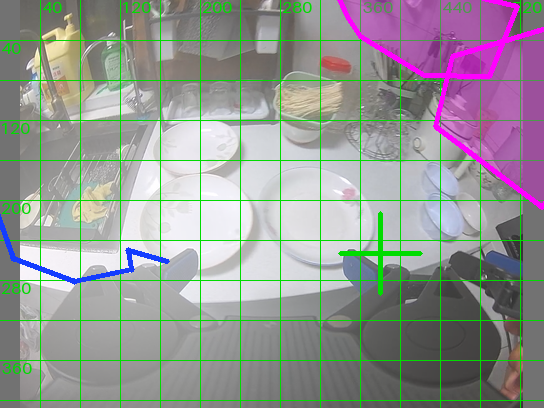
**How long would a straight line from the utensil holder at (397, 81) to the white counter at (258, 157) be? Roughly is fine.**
Estimated: 50 cm.

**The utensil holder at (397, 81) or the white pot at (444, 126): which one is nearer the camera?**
The white pot is in front.

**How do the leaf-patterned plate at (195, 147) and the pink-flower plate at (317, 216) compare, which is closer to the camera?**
Going with the pink-flower plate.

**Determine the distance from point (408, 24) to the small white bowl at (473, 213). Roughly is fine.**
roughly 61 cm

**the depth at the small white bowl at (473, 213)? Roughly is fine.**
It's 46 cm away.

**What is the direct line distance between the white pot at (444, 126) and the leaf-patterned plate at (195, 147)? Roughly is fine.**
66 cm

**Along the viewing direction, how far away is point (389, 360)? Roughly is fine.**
The depth is 4 cm.

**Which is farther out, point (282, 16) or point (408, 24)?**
My answer is point (408, 24).

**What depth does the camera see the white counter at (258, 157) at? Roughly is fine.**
Maybe 51 cm.

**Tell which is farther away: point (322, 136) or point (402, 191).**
Point (322, 136) is farther.

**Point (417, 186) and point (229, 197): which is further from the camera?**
Farther: point (417, 186)

